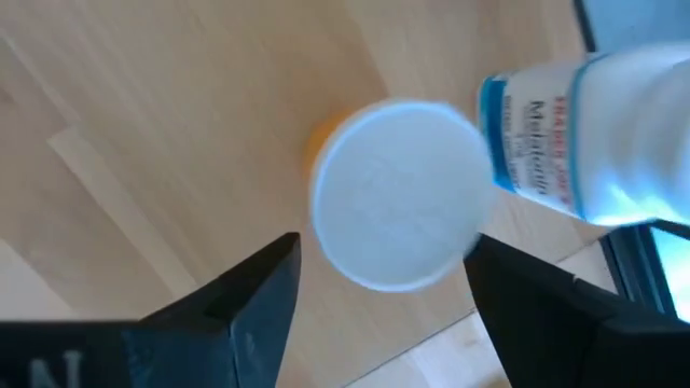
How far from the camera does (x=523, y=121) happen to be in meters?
0.12

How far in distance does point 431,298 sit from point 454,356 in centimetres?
7.0

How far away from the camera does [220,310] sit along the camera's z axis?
0.200 feet

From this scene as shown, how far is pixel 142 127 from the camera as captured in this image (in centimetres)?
12.7

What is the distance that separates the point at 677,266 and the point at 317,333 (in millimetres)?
223

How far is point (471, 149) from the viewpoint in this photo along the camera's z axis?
0.260ft

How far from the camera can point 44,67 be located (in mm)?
116

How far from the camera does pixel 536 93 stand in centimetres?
11.3

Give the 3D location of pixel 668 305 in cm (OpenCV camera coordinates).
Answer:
(20.9, 7.2, 21.9)

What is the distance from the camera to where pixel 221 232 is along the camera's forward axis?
0.479 feet

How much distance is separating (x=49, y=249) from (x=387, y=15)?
173mm

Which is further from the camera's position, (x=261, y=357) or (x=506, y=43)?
(x=506, y=43)

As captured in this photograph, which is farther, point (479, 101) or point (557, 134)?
point (479, 101)

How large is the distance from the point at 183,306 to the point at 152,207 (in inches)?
3.63

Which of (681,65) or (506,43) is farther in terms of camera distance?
(506,43)

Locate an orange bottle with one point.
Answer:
(398, 194)

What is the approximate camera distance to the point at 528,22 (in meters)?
0.14

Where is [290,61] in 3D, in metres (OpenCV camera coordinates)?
(-0.019, -0.049, 0.129)
